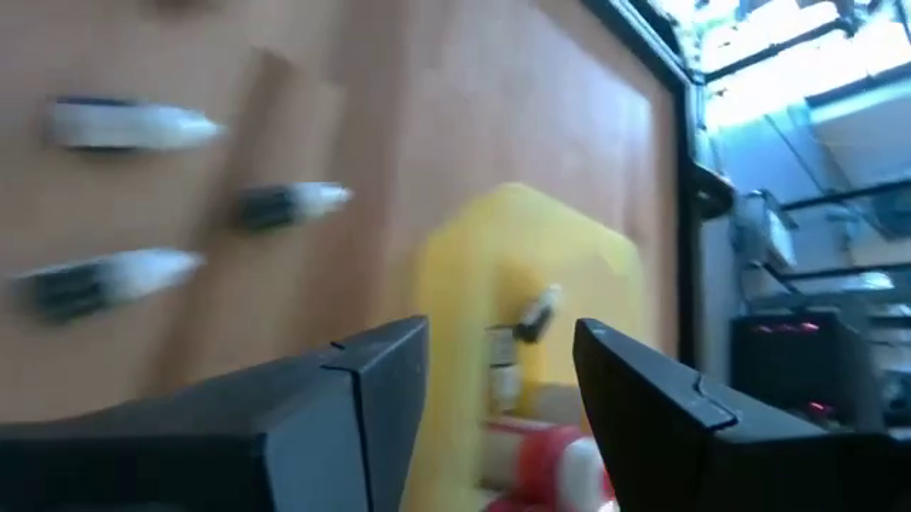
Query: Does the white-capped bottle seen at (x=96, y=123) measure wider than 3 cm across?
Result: no
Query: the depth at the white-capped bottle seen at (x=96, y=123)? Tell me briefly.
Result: The white-capped bottle seen at (x=96, y=123) appears at a camera distance of 15.6 cm.
